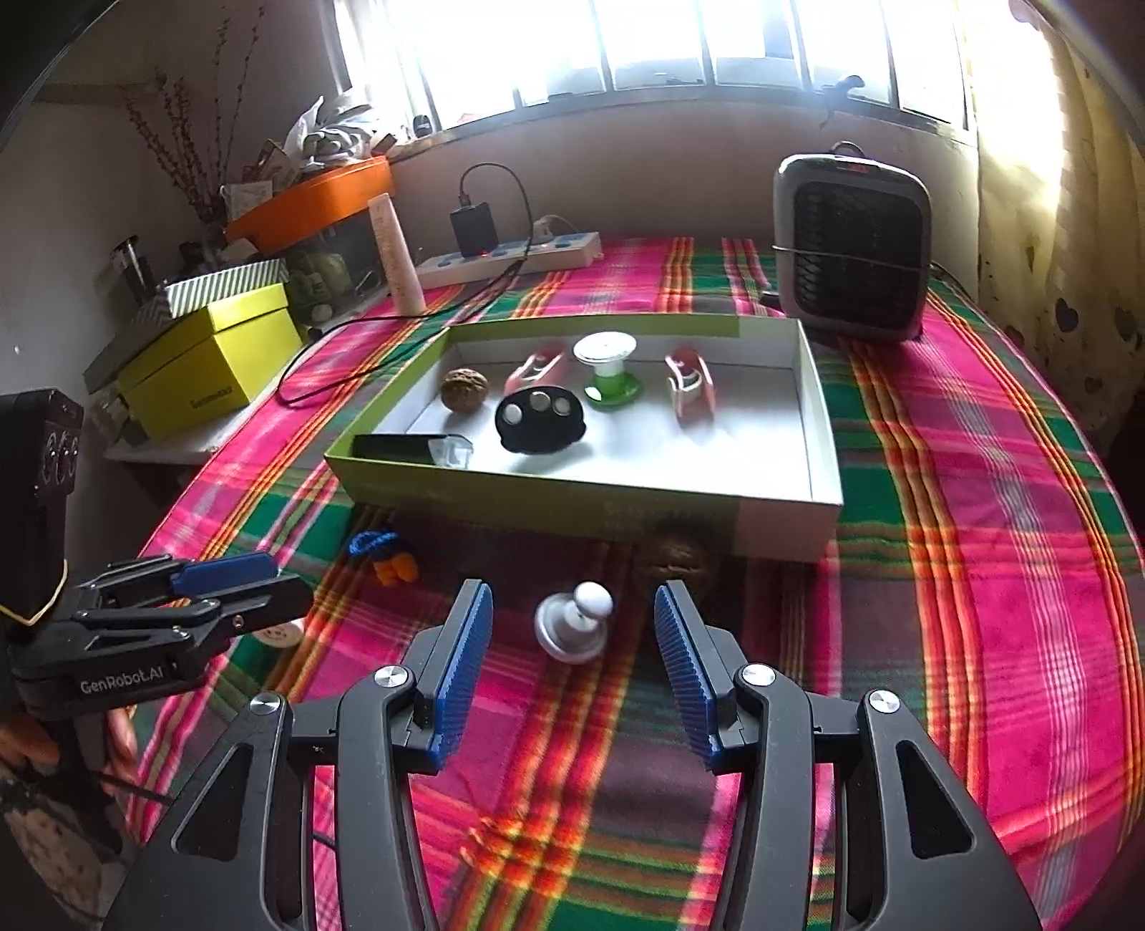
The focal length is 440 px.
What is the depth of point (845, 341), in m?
0.262
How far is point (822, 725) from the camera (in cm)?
6.3
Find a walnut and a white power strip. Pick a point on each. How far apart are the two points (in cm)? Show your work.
Walnut: at (463, 386), depth: about 26.1 cm
White power strip: at (578, 250), depth: about 44.2 cm
Difference across the image: about 21.2 cm
Depth difference = 44.2 - 26.1 = 18.1 cm
Distance = sqrt(difference across the image^2 + depth difference^2) = sqrt(21.2^2 + 18.1^2) = 27.9 cm
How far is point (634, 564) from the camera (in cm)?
15.7
